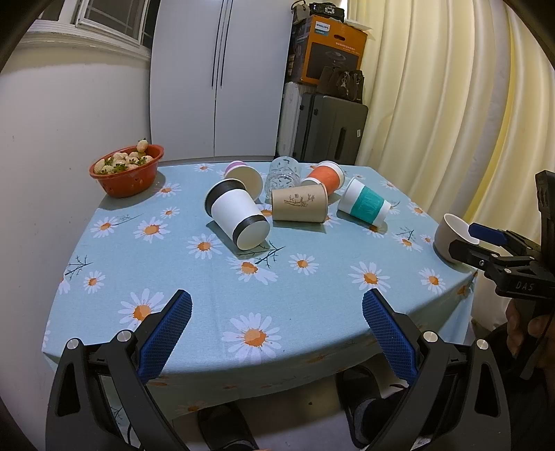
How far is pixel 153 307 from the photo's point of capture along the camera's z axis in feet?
0.68

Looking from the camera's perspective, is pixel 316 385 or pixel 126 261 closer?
pixel 126 261

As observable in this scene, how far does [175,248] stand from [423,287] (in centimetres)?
38.7

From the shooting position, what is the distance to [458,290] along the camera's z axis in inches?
12.32

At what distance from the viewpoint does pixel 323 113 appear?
3.641 feet

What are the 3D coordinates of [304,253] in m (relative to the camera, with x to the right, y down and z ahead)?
(0.039, 0.031, 0.316)

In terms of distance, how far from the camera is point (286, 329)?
21.6cm

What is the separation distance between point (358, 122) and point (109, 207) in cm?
137.2

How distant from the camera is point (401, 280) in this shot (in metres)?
0.29

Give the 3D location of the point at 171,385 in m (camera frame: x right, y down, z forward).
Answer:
(-0.121, 0.173, 0.174)

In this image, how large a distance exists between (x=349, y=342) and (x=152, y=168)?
1.529ft

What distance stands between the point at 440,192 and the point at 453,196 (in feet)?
0.32

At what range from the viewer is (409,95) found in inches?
32.87

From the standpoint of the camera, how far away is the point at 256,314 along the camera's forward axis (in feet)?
0.74

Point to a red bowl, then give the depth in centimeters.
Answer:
[130, 174], 32.6 centimeters

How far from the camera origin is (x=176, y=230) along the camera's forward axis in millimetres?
318

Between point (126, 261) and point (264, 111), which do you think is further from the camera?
point (264, 111)

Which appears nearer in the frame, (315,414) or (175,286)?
(175,286)
